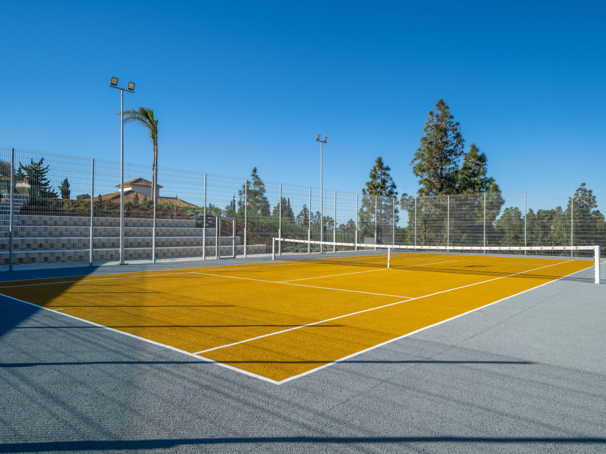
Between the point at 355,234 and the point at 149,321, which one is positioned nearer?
the point at 149,321

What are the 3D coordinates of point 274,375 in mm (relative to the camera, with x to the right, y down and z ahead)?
(-240, 1267, 3434)

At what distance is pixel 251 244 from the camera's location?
19783 mm

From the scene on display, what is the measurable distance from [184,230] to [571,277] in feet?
50.2

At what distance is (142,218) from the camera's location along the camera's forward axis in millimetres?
17691

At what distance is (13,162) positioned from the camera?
12314 mm

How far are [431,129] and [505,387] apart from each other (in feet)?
100

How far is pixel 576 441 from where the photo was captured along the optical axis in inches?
94.5

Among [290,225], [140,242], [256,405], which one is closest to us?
[256,405]

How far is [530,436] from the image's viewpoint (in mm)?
2467

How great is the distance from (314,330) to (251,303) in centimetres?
205

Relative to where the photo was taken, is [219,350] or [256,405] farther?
[219,350]

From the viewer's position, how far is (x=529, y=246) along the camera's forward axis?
21813mm

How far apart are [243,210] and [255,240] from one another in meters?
1.81

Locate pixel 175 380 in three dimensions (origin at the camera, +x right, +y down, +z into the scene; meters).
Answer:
(-1.05, 1.26, 3.34)

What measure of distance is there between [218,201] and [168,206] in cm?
217

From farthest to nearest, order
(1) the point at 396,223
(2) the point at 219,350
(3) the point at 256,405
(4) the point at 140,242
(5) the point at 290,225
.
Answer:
(1) the point at 396,223 → (5) the point at 290,225 → (4) the point at 140,242 → (2) the point at 219,350 → (3) the point at 256,405

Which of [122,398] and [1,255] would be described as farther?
[1,255]

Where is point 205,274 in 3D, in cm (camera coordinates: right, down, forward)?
(-276, 134, 1146)

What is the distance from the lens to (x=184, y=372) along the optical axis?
3517 millimetres

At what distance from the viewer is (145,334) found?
15.7ft

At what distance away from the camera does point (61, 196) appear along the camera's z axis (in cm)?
1406

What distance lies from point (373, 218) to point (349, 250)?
109 inches
